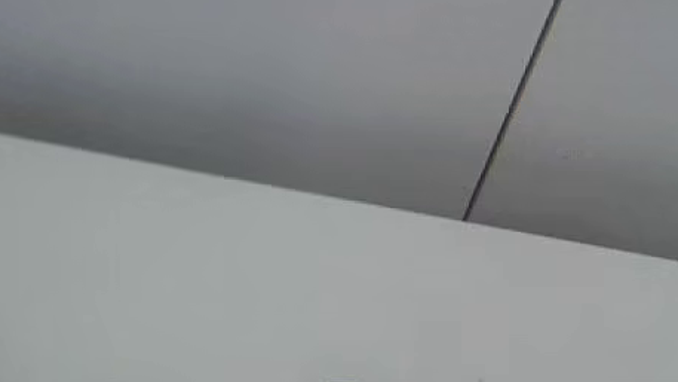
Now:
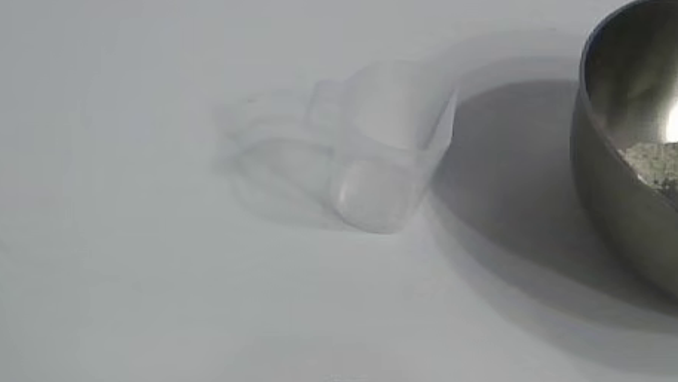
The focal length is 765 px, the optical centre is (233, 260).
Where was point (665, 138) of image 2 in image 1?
out of view
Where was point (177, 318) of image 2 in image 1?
out of view
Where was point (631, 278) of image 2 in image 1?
out of view
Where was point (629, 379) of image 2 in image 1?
out of view
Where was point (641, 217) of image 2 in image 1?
out of view
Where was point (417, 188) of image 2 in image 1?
out of view
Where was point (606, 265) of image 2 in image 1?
out of view
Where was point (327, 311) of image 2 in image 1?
out of view
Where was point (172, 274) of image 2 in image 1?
out of view
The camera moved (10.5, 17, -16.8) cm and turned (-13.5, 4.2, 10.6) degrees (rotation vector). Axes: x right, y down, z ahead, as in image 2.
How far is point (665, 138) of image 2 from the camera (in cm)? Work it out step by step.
Match in image 1: out of view, so can't triangulate
Depth by eye ≈ 49.3 cm
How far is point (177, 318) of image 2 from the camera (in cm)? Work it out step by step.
Match in image 1: out of view, so can't triangulate
Depth by eye ≈ 40.9 cm
